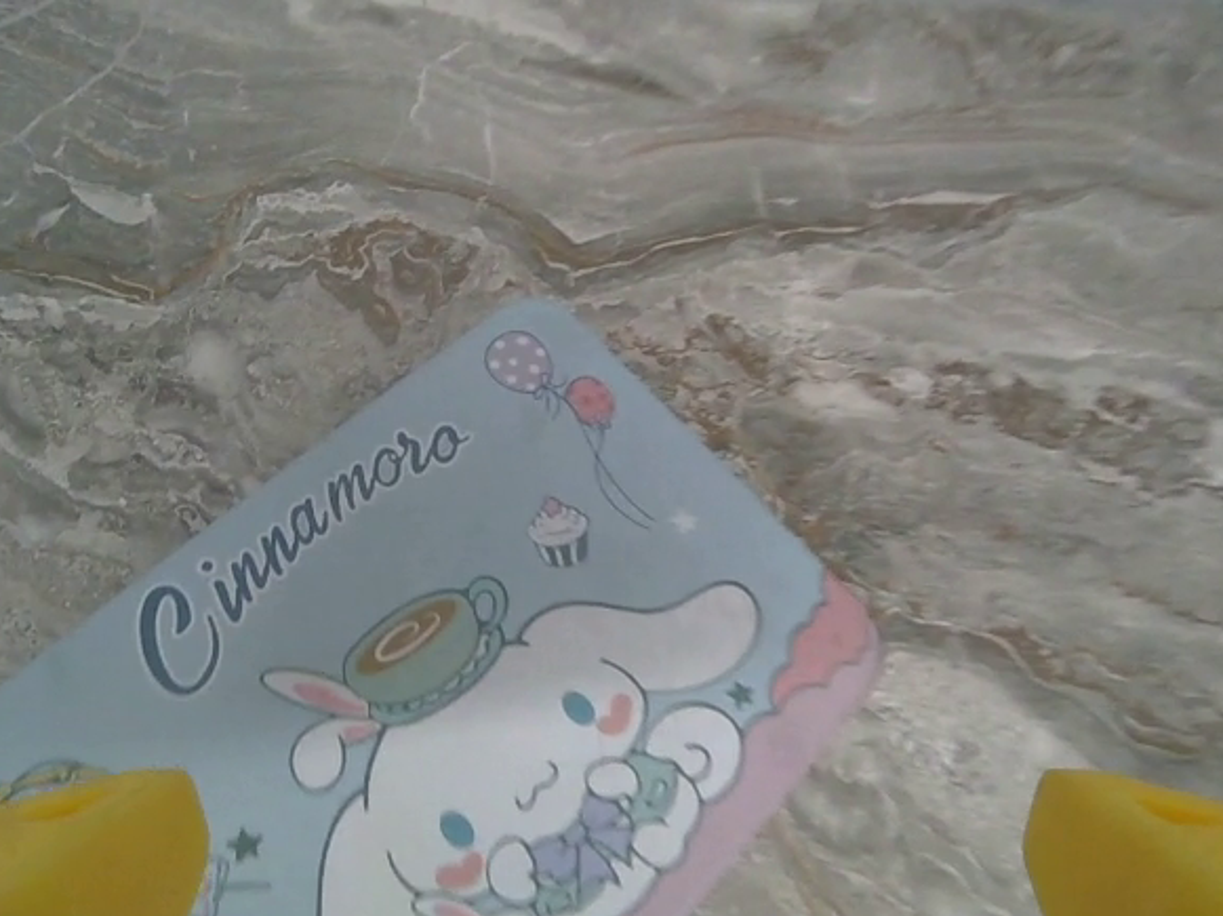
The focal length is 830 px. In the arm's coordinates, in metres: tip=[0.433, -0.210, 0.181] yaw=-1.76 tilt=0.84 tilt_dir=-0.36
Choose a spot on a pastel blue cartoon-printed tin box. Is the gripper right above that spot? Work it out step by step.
Pastel blue cartoon-printed tin box: at (445, 780)
Going straight down, the gripper lands at: (537, 826)
Gap right in the image: about -0.020 m
Gap up in the image: about 0.008 m
Image right, in the arm's axes = (cos(yaw), sin(yaw)) = (cos(-1.76), sin(-1.76)) = (-0.188, -0.982)
Image up, in the arm's axes = (-sin(yaw), cos(yaw)) = (0.982, -0.188)
Move = gap right * image right + gap up * image up = -0.020 * (-0.188, -0.982) + 0.008 * (0.982, -0.188) = (0.012, 0.018) m
Target = tip + move = (0.433, -0.210) + (0.012, 0.018) = (0.445, -0.192) m
Length of the move = sqrt(0.012^2 + 0.018^2) = 0.022 m
Lined up (within 0.02 m)? 0.022 >= 0.02, so no
